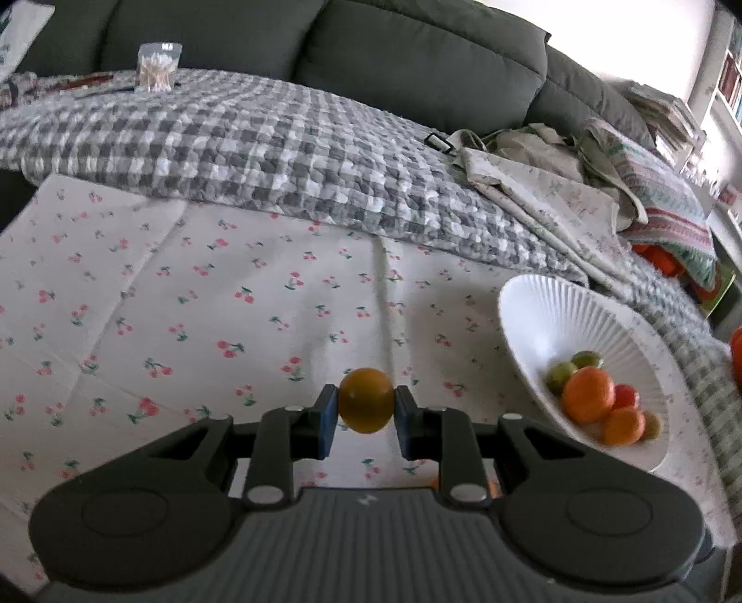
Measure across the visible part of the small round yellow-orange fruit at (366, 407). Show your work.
Real size ≈ 3.0 cm
Endpoints: (366, 368), (366, 433)
Size in the image = 433 - 368 = 65 px
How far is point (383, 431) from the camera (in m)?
0.193
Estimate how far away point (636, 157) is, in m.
0.528
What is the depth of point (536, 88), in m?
0.704
